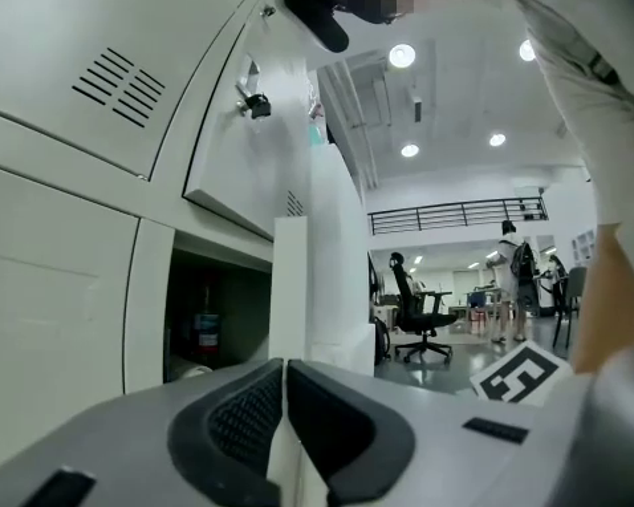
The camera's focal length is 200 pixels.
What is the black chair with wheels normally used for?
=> sitting at a desk
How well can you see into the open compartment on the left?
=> It is dark inside, so its contents are hard to make out.
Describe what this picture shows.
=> A gripper with black fingers is in front of white metal lockers, one of them open, with a bright office space and a person standing in the background.
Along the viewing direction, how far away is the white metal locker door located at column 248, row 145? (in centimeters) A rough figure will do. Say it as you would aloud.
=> Twenty-three centimetres
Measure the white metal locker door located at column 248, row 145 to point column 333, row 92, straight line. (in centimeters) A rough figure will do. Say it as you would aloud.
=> Four hundred eighty centimetres
